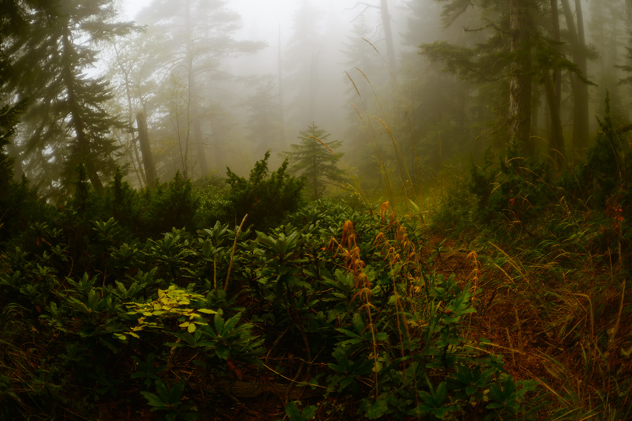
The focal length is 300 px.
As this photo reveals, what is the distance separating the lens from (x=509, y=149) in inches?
152

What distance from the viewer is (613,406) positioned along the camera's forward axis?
3.81 ft

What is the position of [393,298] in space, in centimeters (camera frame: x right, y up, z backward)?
(33, -37, -127)

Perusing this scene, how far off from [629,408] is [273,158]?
23.5 m

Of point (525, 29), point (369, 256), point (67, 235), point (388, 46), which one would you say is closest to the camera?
point (369, 256)

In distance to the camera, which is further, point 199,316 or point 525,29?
point 525,29

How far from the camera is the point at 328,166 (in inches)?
316

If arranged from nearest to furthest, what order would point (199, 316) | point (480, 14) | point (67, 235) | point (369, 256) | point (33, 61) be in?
point (199, 316), point (369, 256), point (67, 235), point (33, 61), point (480, 14)

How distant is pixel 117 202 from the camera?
106 inches

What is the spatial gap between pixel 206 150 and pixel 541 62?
23838 mm

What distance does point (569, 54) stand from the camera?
9.59 metres

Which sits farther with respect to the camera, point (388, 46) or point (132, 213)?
point (388, 46)

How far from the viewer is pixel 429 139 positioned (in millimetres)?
10102

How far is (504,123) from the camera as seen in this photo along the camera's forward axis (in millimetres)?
5844

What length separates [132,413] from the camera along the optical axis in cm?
128

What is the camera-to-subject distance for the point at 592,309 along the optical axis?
1453mm

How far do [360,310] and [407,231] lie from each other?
2.83 feet

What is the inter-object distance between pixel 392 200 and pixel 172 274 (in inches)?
54.5

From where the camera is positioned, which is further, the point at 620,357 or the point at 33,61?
the point at 33,61

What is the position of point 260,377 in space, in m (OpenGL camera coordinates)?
(-0.26, -0.78, -1.41)

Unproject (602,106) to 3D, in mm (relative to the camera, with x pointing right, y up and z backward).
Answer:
(14732, 5363, -15414)

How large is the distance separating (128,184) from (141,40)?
1755 centimetres

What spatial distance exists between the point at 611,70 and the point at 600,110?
12813mm
